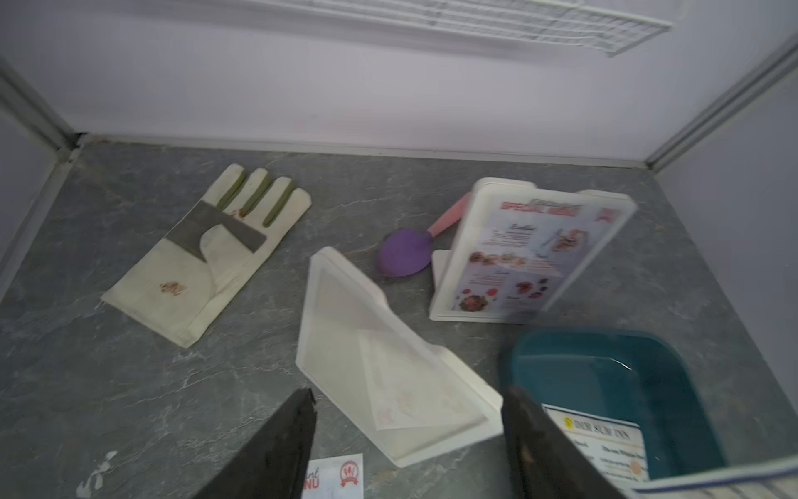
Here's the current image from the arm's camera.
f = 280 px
Relative to my gripper, is the white DIM SUM INN menu at x=530, y=236 on the left or the right?
Right, as far as I can tell.
Is the glove positioned less than 10 inches from the arm's fingertips? (yes/no)
no
Suppose you drive the end effector forward by 20 inches. Would you still come up short of the purple scoop at x=405, y=250? (yes/no)
no
What is the lateral distance, with direction, from the gripper tips to the purple scoop at x=405, y=250?
It comes to 0.2 inches right.
How far does the hand need to go straight ahead to be even with the white DIM SUM INN menu at x=530, y=236?
Around 8.3 inches forward.
